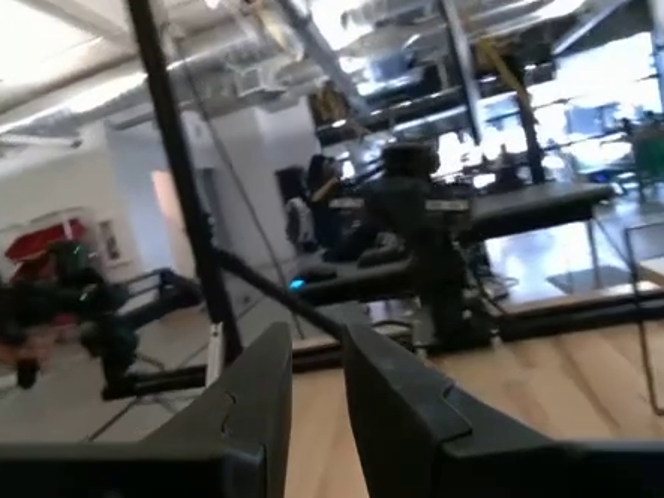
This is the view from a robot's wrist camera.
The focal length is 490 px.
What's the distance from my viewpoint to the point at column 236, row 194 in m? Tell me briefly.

Approximately 5.17 m.

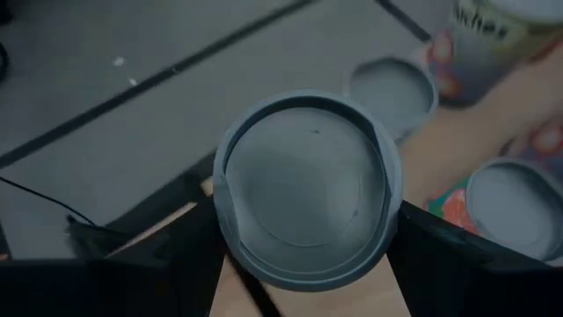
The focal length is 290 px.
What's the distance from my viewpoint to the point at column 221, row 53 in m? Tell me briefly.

Approximately 1.55 m.

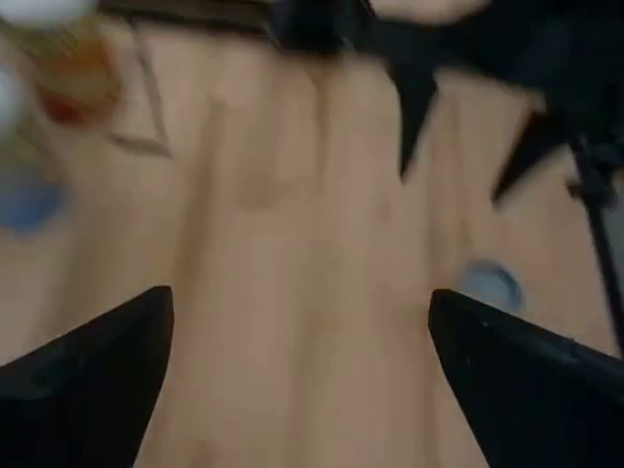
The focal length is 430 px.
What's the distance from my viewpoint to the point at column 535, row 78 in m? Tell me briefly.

Approximately 0.24 m.

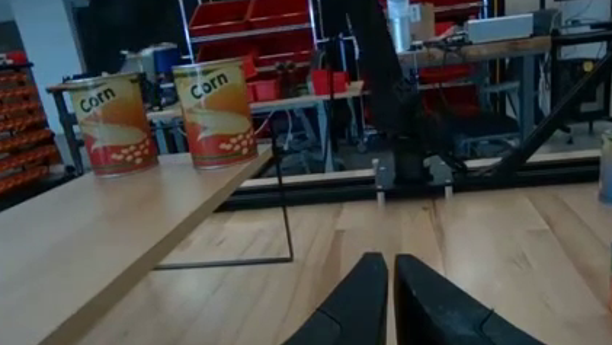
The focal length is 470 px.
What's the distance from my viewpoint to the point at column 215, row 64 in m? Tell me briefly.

Approximately 0.46 m.

